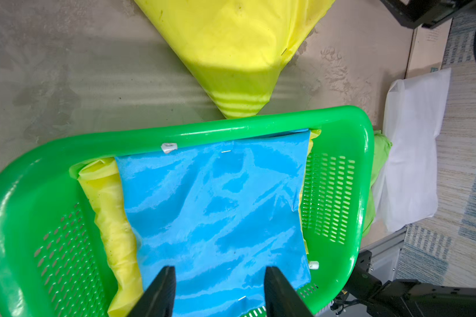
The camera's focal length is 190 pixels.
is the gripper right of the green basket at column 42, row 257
yes

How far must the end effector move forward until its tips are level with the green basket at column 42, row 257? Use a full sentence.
Looking down the gripper's axis, the fingertips are behind the green basket at column 42, row 257 by 2.9 cm.

